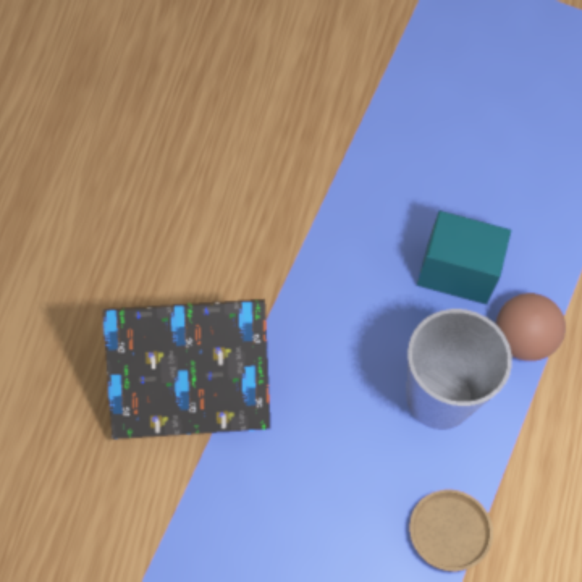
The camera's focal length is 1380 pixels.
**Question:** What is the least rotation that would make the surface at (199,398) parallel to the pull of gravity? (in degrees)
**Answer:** 53

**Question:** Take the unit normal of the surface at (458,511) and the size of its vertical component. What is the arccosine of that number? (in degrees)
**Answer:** 1

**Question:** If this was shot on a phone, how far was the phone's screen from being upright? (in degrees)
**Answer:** 66

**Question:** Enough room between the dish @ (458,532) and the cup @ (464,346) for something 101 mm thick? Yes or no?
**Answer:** No.

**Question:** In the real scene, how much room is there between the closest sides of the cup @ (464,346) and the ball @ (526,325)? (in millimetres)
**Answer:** 30

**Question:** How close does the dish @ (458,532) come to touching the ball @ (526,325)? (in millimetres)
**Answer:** 121

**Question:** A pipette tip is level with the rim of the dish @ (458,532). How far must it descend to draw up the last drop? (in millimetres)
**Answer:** 8

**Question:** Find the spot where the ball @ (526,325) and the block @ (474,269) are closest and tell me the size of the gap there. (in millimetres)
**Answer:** 14

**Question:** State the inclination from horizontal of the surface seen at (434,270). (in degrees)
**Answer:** 90

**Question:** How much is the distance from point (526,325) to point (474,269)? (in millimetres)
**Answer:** 62

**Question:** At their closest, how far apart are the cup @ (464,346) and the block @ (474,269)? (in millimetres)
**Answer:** 57

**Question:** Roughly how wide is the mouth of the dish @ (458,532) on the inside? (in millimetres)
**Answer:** 60

